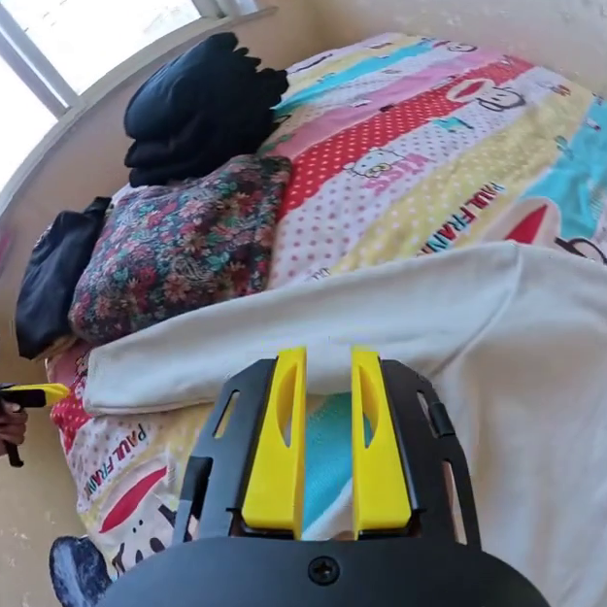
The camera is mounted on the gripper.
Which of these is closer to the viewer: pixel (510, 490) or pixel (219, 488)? pixel (219, 488)
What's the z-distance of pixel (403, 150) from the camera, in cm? 43.3 centimetres
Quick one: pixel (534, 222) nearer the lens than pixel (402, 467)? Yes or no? no
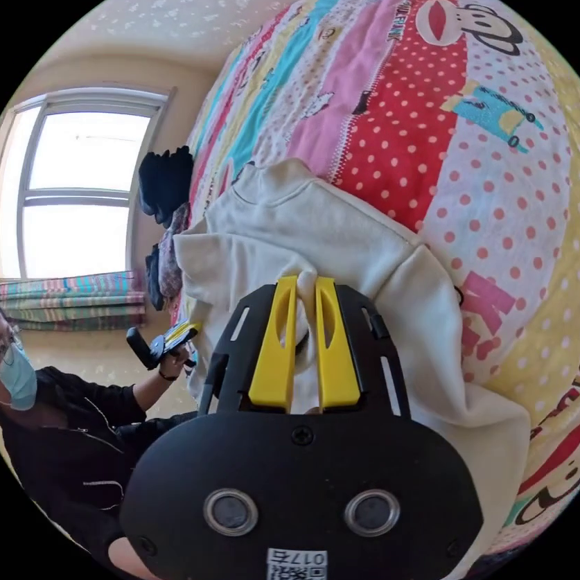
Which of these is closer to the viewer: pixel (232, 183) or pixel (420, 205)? pixel (420, 205)
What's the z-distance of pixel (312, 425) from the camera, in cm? 4.7 centimetres
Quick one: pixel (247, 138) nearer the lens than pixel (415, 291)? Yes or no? no
